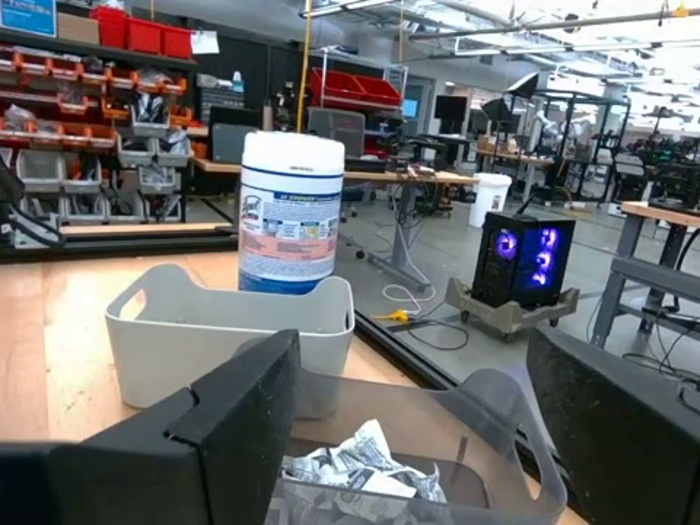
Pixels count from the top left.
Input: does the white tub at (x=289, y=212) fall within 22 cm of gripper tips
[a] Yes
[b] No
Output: [b]
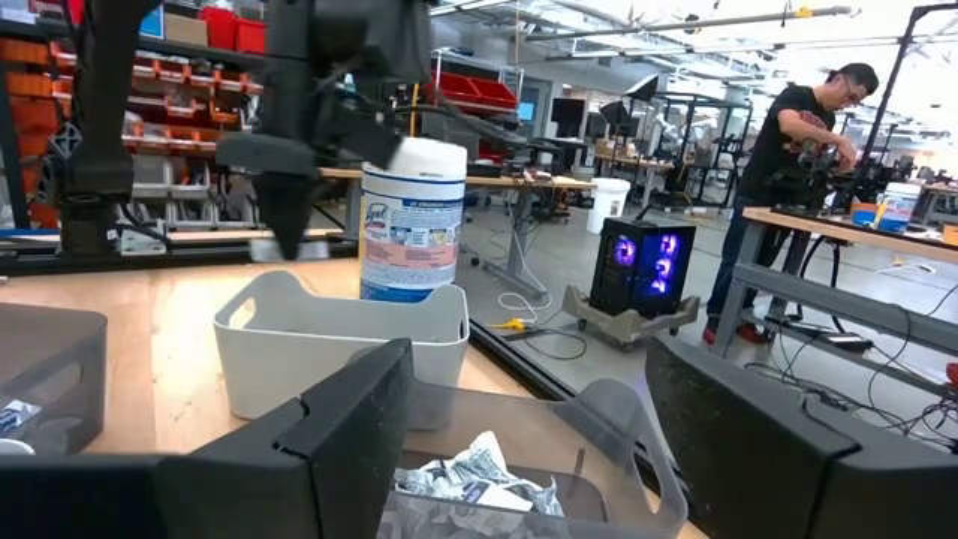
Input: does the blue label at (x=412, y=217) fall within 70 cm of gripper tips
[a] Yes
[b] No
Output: [a]
